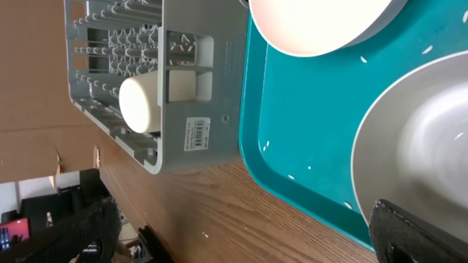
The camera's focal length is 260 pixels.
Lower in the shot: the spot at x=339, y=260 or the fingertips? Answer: the spot at x=339, y=260
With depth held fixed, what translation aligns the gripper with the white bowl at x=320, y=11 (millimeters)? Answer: 59 right, 61 up
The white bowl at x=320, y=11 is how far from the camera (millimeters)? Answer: 205
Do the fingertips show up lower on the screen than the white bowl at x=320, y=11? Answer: yes
